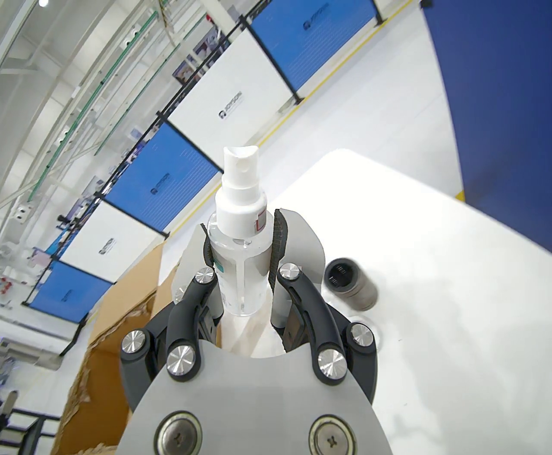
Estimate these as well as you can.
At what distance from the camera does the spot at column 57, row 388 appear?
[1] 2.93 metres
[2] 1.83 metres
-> 1
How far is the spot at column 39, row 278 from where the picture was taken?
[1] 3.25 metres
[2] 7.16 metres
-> 1
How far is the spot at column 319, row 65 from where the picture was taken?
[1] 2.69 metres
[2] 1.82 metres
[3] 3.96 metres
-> 1
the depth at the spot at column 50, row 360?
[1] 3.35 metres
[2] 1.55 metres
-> 1
